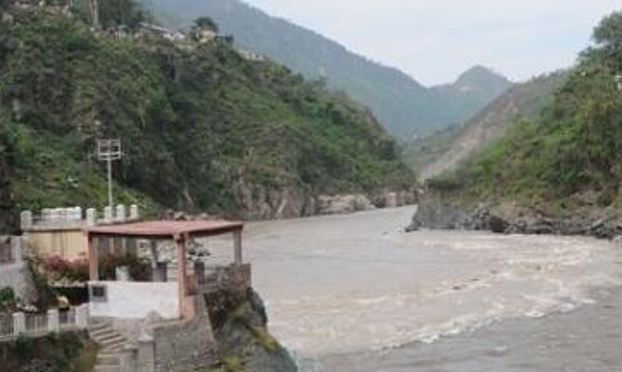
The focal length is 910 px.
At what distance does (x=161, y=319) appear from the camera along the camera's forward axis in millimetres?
16363

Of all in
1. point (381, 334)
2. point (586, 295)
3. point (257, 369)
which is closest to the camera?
point (257, 369)

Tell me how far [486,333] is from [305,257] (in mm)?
29382

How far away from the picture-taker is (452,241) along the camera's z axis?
73.0 meters

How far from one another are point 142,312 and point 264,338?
2446 millimetres

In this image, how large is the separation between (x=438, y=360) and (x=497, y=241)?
45291 millimetres

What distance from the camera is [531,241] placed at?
231 ft

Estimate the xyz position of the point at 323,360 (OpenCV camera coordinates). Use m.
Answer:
(0.39, 5.43, 28.30)

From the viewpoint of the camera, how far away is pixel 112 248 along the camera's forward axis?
1918cm

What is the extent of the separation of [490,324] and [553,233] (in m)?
46.5

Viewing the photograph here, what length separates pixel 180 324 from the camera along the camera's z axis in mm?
15703

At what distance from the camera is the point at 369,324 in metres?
34.2

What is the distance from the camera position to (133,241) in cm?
2034

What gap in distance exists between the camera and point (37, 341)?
14678 millimetres

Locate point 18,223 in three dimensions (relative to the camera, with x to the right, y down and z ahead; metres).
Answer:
(-7.77, 0.99, 24.65)

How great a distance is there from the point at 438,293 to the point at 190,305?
26.7 metres

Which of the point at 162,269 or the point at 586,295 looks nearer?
the point at 162,269

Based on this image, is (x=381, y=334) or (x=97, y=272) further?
(x=381, y=334)

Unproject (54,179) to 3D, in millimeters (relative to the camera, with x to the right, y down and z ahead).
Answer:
(-17410, -398, 62974)

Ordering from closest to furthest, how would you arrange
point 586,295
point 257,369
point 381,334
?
1. point 257,369
2. point 381,334
3. point 586,295

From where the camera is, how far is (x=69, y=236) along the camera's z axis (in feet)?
63.2

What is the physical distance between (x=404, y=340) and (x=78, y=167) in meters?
44.6
